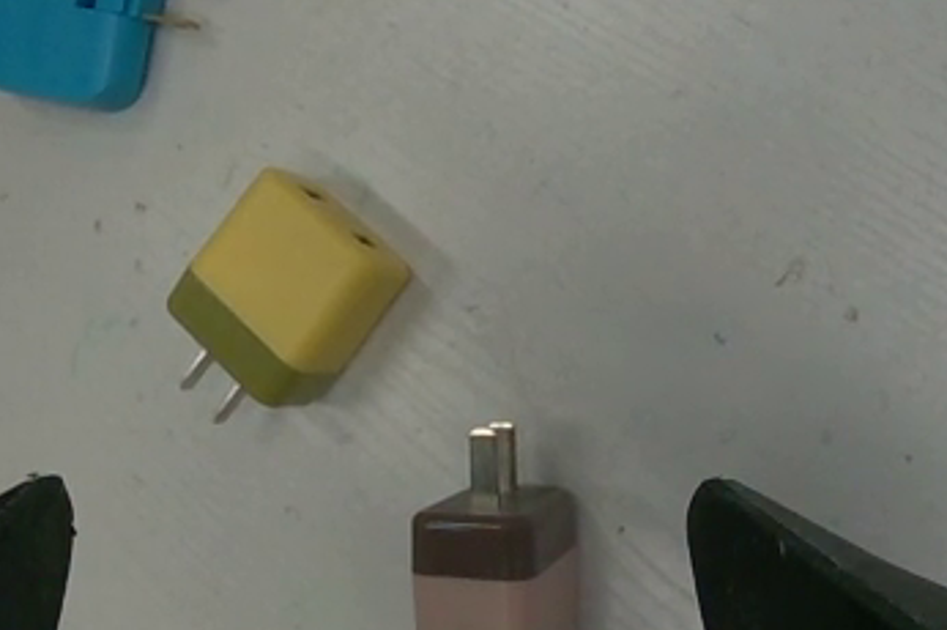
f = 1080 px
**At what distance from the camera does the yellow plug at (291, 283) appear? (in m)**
Approximately 0.250 meters.

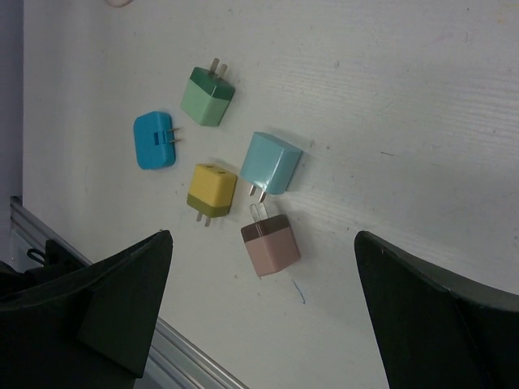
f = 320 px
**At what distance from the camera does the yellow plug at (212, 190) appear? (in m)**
Approximately 0.309 meters.

